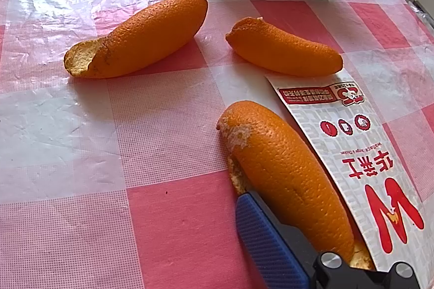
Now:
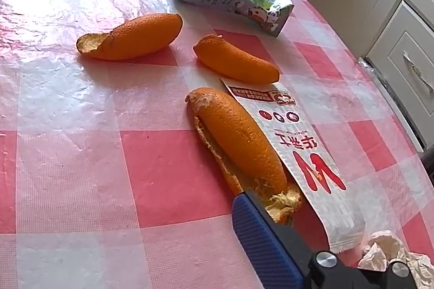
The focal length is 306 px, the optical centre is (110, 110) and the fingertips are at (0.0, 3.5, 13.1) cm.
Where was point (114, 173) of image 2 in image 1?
[118, 255]
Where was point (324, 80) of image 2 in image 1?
[390, 52]
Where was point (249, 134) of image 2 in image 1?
[304, 193]
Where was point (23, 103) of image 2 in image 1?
out of view
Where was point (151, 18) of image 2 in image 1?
[160, 8]
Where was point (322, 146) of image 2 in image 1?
[397, 160]
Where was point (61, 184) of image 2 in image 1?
[48, 278]
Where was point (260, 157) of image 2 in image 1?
[318, 226]
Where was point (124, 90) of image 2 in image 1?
[132, 122]
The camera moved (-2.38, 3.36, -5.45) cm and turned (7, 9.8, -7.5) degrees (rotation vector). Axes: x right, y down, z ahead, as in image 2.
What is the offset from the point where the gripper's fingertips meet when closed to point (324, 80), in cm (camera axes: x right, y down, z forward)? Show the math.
Same point in image 1: (390, 52)
Lens distortion: large, but it has little effect on this depth
Corrected for the turn = (390, 52) rotated by (-7, -9.8, 7.5) degrees = (307, 124)
Disparity in y = 124 - 80 = 44 px
Pixels from centre = 124 - 110 = 14 px
Depth = (focal length * move down - pixels from centre * move ahead) / disparity = (306 * 3.36 - 14 * (-5.45)) / 44 = (1028.16 - (-76.3)) / 44 = 1104.46 / 44 = 25.1 cm
Right of the camera ~ 21.5 cm
Down from the camera ~ -2.9 cm
From the fingertips = (right, down, depth) - fingertips = (21.5, -2.9, 25.1) - (0.0, 3.5, 13.1) = (21.5, -6.4, 12.0) cm
Between the fingers? no
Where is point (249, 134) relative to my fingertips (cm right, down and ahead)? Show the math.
Same point in image 1: (304, 193)
Lens distortion: too large to triangulate
Estimated depth ~ 15.2 cm
Right of the camera ~ 7.5 cm
Down from the camera ~ 1.3 cm
From the fingertips = (right, down, depth) - fingertips = (7.5, 1.3, 15.2) - (0.0, 3.5, 13.1) = (7.5, -2.2, 2.1) cm
Between the fingers? no
